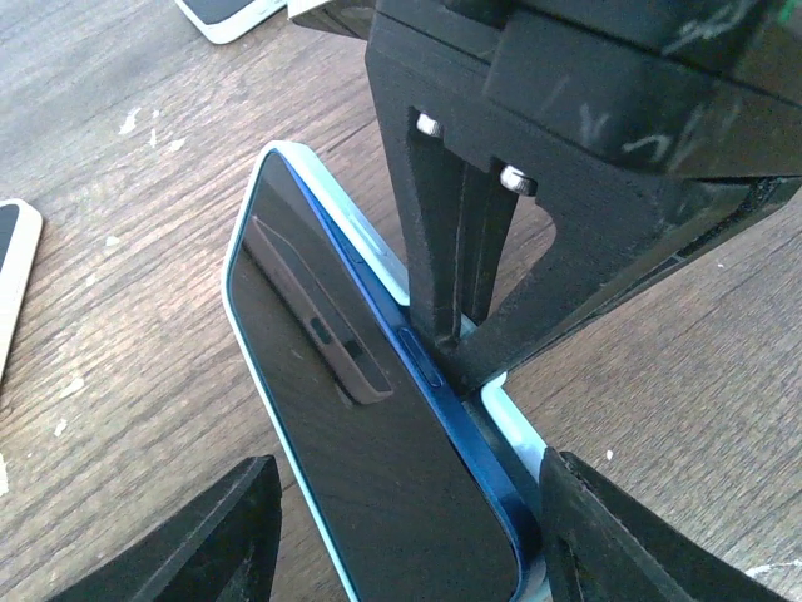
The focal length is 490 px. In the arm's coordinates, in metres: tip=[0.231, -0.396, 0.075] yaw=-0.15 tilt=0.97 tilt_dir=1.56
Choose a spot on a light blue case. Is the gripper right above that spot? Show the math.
Light blue case: at (506, 413)
Where the gripper would land: (422, 495)
Offset right in the picture ~ 0.020 m
Offset up in the picture ~ 0.015 m
Picture right, in the arm's axes = (cos(yaw), sin(yaw)) = (cos(-0.15), sin(-0.15)) = (0.989, -0.149)
Picture up, in the arm's axes = (-sin(yaw), cos(yaw)) = (0.149, 0.989)
Move = offset right * picture right + offset up * picture up = 0.020 * (0.989, -0.149) + 0.015 * (0.149, 0.989) = (0.022, 0.012) m
Target = tip + move = (0.231, -0.396) + (0.022, 0.012) = (0.253, -0.384) m
Length of the move = sqrt(0.022**2 + 0.012**2) = 0.025 m
Lined up (within 0.02 m)? 0.025 >= 0.02, so no
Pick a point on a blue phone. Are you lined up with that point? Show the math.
Blue phone: at (362, 413)
Where the gripper would land: (422, 495)
Offset right in the picture ~ -0.015 m
Offset up in the picture ~ 0.022 m
Picture right, in the arm's axes = (cos(yaw), sin(yaw)) = (cos(-0.15), sin(-0.15)) = (0.989, -0.149)
Picture up, in the arm's axes = (-sin(yaw), cos(yaw)) = (0.149, 0.989)
Move = offset right * picture right + offset up * picture up = -0.015 * (0.989, -0.149) + 0.022 * (0.149, 0.989) = (-0.012, 0.024) m
Target = tip + move = (0.231, -0.396) + (-0.012, 0.024) = (0.219, -0.372) m
Length of the move = sqrt((-0.012)**2 + 0.024**2) = 0.027 m
Lined up (within 0.02 m)? 0.027 >= 0.02, so no
